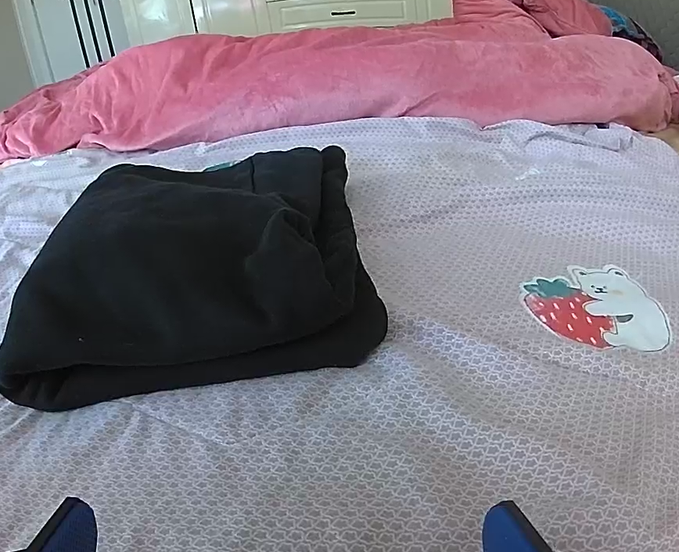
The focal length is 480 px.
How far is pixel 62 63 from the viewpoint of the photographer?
2.86 metres

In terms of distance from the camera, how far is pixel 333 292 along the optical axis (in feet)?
0.68

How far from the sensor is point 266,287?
0.676 ft

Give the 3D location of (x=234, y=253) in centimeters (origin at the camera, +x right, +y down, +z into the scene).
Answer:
(-4.9, -1.1, 22.4)

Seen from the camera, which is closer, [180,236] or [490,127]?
[180,236]

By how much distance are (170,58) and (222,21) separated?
2.18 meters

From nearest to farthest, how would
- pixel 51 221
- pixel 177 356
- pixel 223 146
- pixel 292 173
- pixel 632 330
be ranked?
pixel 177 356 < pixel 632 330 < pixel 292 173 < pixel 51 221 < pixel 223 146

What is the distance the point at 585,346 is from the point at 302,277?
5.69 inches

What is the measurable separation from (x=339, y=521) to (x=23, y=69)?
381.0 centimetres

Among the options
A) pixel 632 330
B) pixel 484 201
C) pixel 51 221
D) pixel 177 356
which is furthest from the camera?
pixel 51 221

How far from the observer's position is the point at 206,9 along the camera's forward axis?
234.0 centimetres

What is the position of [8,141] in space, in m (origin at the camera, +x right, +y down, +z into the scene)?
(-0.589, -0.282, 0.711)

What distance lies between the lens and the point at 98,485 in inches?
6.49

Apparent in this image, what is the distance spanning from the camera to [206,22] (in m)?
2.38

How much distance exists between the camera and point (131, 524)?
0.485 ft

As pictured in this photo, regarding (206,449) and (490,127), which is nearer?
(206,449)

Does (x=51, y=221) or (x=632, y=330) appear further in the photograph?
(x=51, y=221)

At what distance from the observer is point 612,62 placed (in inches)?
23.49

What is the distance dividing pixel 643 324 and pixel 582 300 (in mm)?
40

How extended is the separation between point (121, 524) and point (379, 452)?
10.3cm

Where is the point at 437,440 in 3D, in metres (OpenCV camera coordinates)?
(0.038, 0.060, 0.171)

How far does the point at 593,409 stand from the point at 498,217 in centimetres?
19.4

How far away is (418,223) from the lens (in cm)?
34.3
